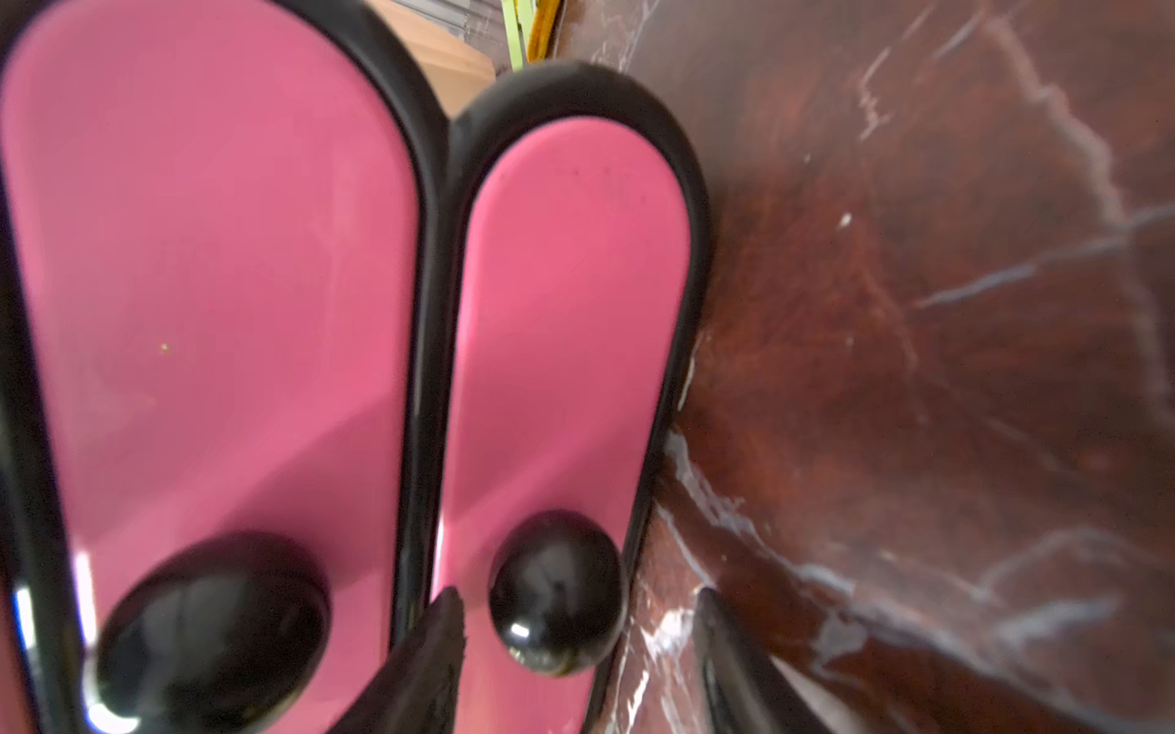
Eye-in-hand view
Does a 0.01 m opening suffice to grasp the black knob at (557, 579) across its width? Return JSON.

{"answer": false}

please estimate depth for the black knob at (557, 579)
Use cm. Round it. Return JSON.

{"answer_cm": 8}

